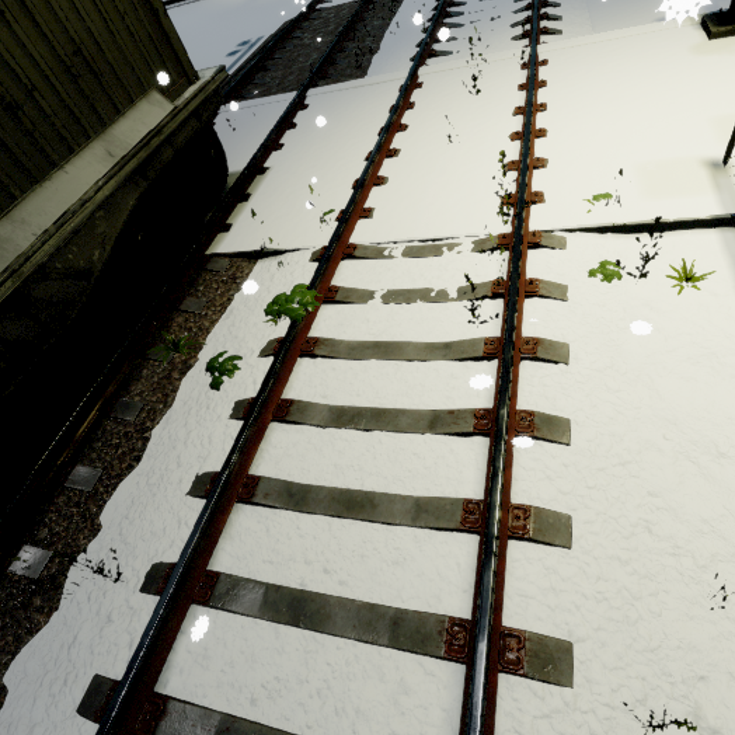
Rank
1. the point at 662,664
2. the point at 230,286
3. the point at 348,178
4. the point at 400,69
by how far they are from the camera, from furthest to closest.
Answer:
1. the point at 400,69
2. the point at 348,178
3. the point at 230,286
4. the point at 662,664

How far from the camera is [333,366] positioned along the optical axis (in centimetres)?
434

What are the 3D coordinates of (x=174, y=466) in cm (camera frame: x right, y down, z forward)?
(-174, 91, 412)

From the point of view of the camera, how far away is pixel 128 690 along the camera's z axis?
8.81 ft

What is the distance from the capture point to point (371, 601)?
2.88 meters

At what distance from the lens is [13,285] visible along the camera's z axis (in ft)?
13.1

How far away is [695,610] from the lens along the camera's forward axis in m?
2.43

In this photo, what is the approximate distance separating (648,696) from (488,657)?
2.92 feet

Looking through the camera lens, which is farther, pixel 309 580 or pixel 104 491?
pixel 104 491

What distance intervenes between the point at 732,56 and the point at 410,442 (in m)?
7.12

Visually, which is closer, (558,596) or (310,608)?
(558,596)

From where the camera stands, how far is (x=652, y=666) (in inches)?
91.1

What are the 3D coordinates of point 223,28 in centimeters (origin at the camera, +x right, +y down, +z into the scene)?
(-506, -1200, 1703)

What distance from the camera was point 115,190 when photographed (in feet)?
16.1

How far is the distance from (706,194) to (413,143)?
3.95 metres

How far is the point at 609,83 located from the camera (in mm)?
6477

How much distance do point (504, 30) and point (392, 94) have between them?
3035 millimetres

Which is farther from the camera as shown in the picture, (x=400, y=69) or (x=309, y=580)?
(x=400, y=69)

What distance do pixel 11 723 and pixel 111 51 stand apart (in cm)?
622

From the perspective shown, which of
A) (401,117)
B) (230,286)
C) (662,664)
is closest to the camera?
(662,664)

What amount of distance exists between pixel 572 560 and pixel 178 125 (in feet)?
20.5

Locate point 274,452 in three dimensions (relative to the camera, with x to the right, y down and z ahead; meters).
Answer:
(-0.79, 0.74, 3.85)

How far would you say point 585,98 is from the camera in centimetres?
638
